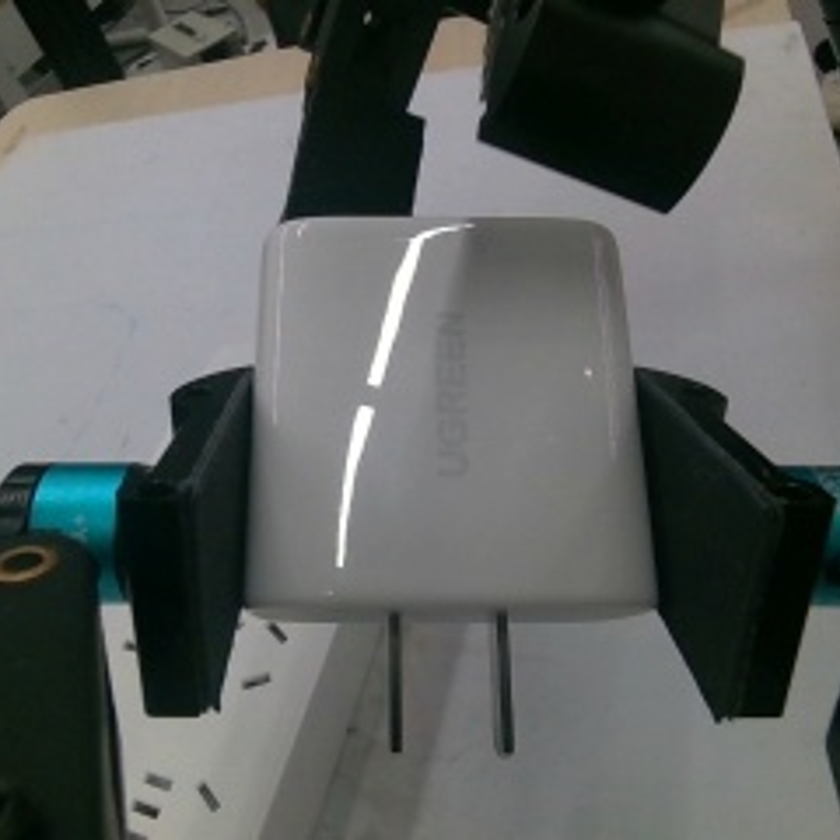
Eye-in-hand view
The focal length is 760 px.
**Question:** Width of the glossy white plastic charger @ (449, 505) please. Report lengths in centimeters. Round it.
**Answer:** A gripper closing on the glossy white plastic charger @ (449, 505) needs an opening of about 4 cm.

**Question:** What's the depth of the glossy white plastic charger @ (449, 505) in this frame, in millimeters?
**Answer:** The glossy white plastic charger @ (449, 505) has a depth from the camera of 79 mm.

